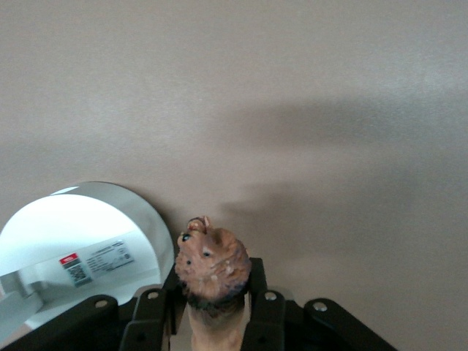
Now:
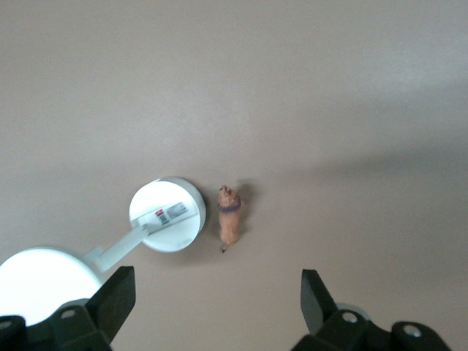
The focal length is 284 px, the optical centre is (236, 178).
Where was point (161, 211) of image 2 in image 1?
[73, 259]
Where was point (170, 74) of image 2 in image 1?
out of view
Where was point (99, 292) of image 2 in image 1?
on the gripper
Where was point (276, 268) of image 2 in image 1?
out of view
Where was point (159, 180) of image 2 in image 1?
[73, 189]
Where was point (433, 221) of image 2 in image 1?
out of view
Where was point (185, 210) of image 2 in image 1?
[129, 259]
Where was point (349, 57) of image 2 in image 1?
out of view
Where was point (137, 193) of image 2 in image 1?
[16, 217]
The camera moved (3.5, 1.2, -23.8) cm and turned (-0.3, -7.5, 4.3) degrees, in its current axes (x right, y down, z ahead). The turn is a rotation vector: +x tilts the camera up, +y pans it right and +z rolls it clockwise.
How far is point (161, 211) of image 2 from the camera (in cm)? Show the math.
Match in image 1: (73, 259)
Lens distortion: small
With the camera's turn undone = (73, 259) rotated by (0.3, 7.5, -4.3) degrees = (125, 262)
Parallax in y = 262 - 211 = 51 px
Pixels from centre = 262 - 178 = 84 px
Depth = (focal length × move down - pixels from centre × move ahead) / parallax = (284 × 1.2 - 84 × (-23.8)) / 51 = (340.8 - (-1999.2)) / 51 = 2340 / 51 = 45.9 cm
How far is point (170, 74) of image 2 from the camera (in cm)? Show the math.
Match in image 1: out of view, so can't triangulate
Depth ≈ 43.3 cm
